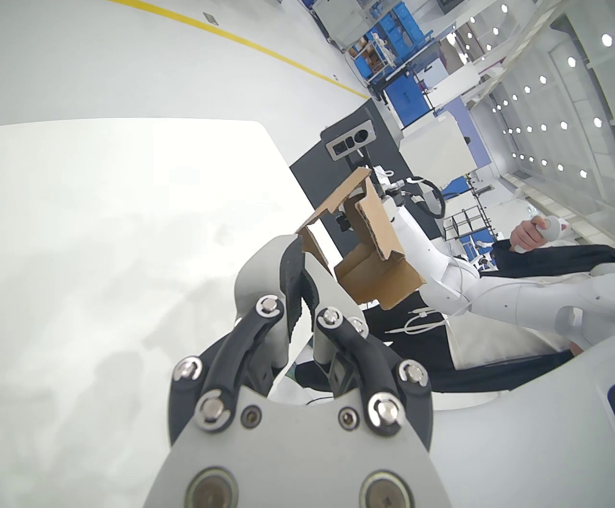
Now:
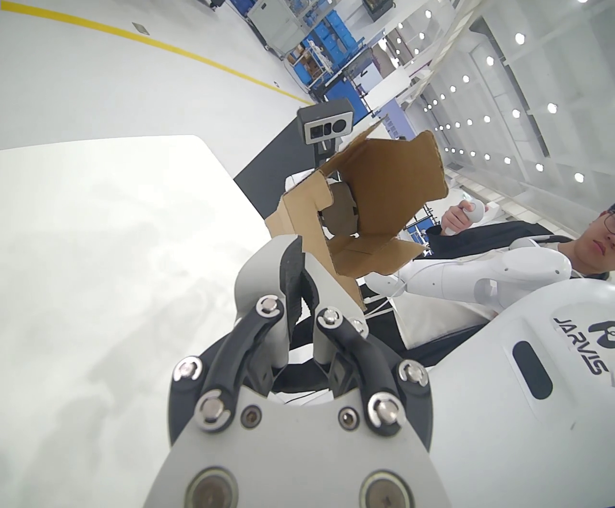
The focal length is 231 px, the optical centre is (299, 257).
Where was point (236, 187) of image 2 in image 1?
[291, 176]
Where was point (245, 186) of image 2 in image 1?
[299, 175]
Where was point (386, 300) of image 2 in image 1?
[440, 315]
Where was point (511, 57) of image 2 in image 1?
[595, 60]
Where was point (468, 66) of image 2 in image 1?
[546, 66]
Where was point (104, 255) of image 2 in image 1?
[167, 231]
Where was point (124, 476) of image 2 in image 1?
[161, 452]
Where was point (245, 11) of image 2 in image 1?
[310, 3]
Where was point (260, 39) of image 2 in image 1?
[323, 31]
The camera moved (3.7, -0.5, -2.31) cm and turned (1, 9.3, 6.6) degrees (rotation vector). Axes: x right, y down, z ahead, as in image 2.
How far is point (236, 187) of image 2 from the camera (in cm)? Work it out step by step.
Same point in image 1: (291, 176)
Lens distortion: small
Corrected for the turn = (291, 176) rotated by (-1, -9.3, -6.6) degrees = (244, 182)
Shift in x = 244 - 236 = 8 px, too small to triangulate
Depth: about 75.5 cm
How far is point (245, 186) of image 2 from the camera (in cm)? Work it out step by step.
Same point in image 1: (299, 175)
Lens distortion: small
Corrected for the turn = (299, 175) rotated by (-1, -9.3, -6.6) degrees = (252, 181)
Shift in x = 252 - 245 = 7 px, too small to triangulate
Depth: about 137.4 cm
